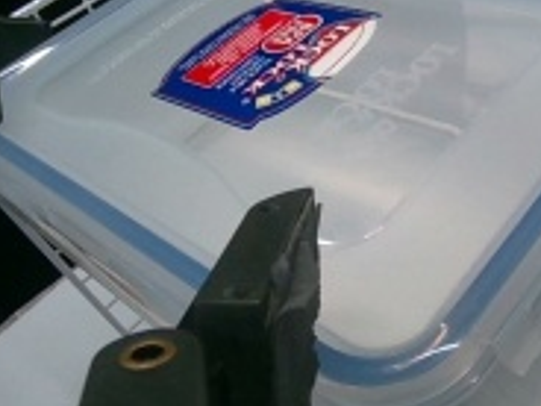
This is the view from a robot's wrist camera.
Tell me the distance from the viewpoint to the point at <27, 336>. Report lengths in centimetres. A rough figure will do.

The camera is 55 cm from the point at <27, 336>.

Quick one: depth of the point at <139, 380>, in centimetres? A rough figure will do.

Looks like 6 cm.

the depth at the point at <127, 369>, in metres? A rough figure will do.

Close to 0.06 m.

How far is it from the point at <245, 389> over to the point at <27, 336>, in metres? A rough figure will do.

Estimated: 0.52 m.

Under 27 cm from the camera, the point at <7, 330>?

No

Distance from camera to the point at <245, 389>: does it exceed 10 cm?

No

